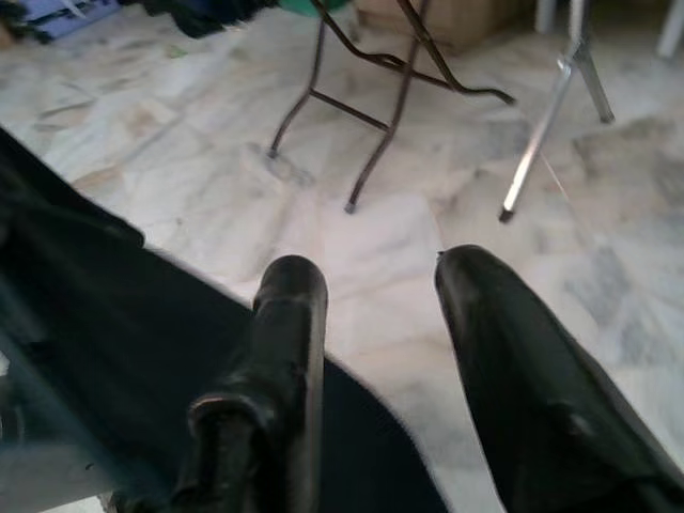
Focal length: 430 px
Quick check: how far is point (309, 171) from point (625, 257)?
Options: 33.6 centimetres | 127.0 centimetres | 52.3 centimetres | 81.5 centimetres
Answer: 81.5 centimetres
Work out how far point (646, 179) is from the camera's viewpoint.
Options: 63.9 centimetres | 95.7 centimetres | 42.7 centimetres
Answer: 95.7 centimetres
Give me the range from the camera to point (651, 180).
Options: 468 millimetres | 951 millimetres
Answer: 951 millimetres
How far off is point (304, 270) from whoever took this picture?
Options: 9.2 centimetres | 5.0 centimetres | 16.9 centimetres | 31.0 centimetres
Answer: 9.2 centimetres
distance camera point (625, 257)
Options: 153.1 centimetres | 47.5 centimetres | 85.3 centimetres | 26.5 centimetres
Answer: 85.3 centimetres
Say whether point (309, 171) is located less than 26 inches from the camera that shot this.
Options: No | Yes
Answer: No
